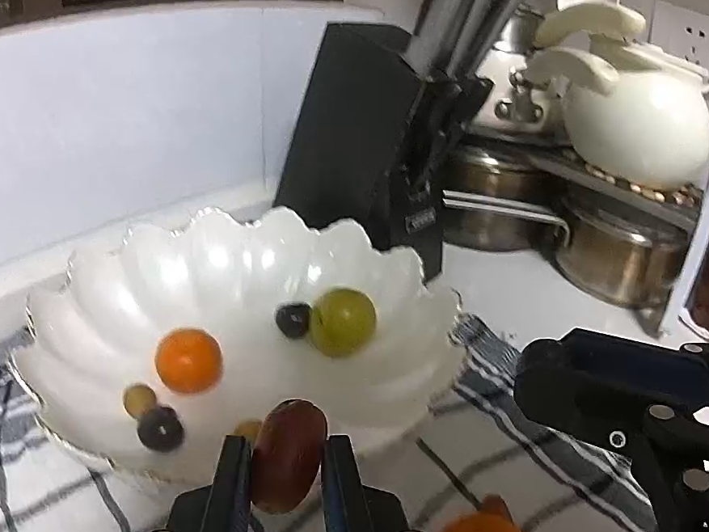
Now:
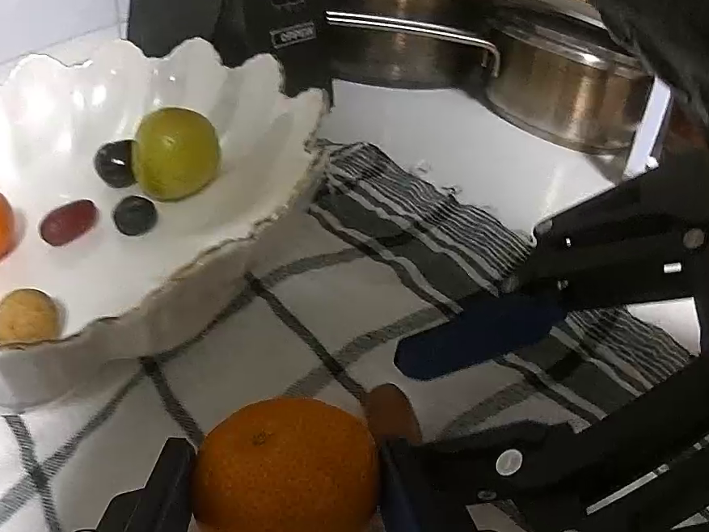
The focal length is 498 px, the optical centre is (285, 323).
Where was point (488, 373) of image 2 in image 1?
[549, 489]
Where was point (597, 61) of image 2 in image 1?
[643, 241]
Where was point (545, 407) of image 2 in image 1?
[590, 512]
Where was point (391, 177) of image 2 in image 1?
[488, 342]
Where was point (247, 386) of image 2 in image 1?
[406, 494]
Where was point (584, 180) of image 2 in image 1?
[627, 331]
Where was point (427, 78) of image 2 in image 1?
[510, 242]
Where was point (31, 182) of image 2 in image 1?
[213, 321]
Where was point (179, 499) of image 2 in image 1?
on the gripper
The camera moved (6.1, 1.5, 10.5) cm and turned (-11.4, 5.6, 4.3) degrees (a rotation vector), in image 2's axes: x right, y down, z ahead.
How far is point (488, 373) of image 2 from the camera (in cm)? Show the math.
In image 1: (549, 489)
Lens distortion: too large to triangulate
Estimated depth ≈ 18.8 cm
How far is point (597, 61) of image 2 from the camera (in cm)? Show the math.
In image 1: (643, 241)
Lens distortion: too large to triangulate
Estimated depth ≈ 28.2 cm
